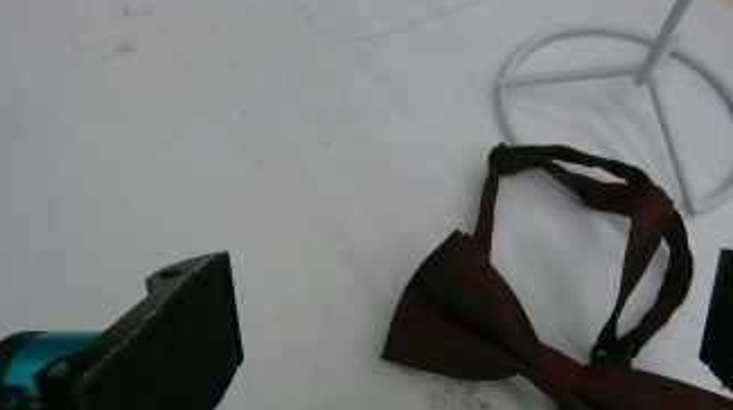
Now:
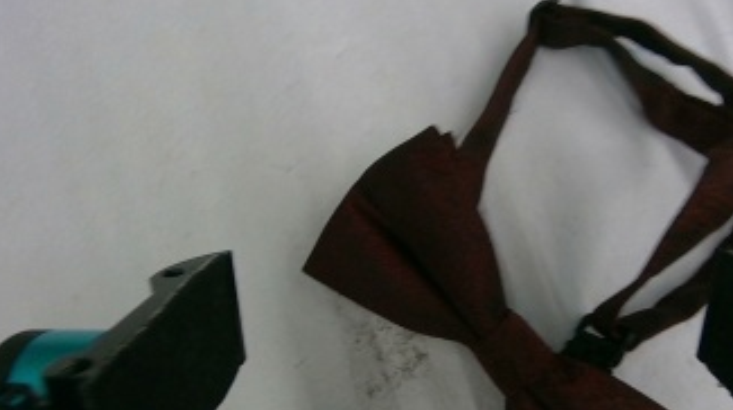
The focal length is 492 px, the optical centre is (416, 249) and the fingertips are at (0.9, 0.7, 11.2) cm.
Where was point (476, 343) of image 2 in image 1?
[526, 368]
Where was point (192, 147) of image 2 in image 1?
[274, 292]
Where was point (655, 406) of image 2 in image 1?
[663, 378]
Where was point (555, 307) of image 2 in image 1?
[570, 345]
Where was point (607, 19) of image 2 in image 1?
[538, 149]
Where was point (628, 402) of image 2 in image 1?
[645, 380]
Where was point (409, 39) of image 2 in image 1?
[411, 189]
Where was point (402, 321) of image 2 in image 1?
[465, 374]
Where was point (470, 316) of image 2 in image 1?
[516, 348]
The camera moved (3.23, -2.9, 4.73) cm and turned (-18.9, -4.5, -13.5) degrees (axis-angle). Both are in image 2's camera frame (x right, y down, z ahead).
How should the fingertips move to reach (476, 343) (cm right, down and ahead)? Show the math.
In image 1: (526, 368)
Lens distortion: small
Corrected for the turn = (526, 368) rotated by (18.9, 4.5, 13.5) degrees = (551, 232)
Shift in y = 232 - 343 = -111 px
Pixels from centre = 232 - 249 = -17 px
Depth = (focal length · move down - pixels from centre · move ahead) / shift = (492 · (-2.9) - (-17) · 4.73) / (-111) = (-1426.8 - (-80.41)) / (-111) = -1346.39 / (-111) = 12.1 cm
Right of the camera = (x - centre x) · depth / focal length = (476 - 416) · 12.1 / 492 = 1.5 cm
Down from the camera = (y - centre y) · depth / focal length = (343 - 249) · 12.1 / 492 = 2.3 cm
From the fingertips = (right, down, depth) - fingertips = (1.5, 2.3, 12.1) - (0.9, 0.7, 11.2) = (0.6, 1.6, 0.9) cm
Between the fingers? no
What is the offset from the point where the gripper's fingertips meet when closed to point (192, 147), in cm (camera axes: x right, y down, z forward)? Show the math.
In image 1: (274, 292)
Lens distortion: small
Corrected for the turn = (274, 292) rotated by (18.9, 4.5, 13.5) degrees = (324, 98)
Shift in x = 324 - 192 = 132 px
Pixels from centre = 324 - 416 = -92 px
Depth = (focal length · move right - pixels from centre · move ahead) / shift = (492 · 3.23 - (-92) · 4.73) / 132 = (1589.16 - (-435.16)) / 132 = 2024.32 / 132 = 15.3 cm
Right of the camera = (x - centre x) · depth / focal length = (192 - 416) · 15.3 / 492 = -7.0 cm
Down from the camera = (y - centre y) · depth / focal length = (147 - 249) · 15.3 / 492 = -3.2 cm
From the fingertips = (right, down, depth) - fingertips = (-7.0, -3.2, 15.3) - (0.9, 0.7, 11.2) = (-7.9, -3.9, 4.1) cm
Between the fingers? no
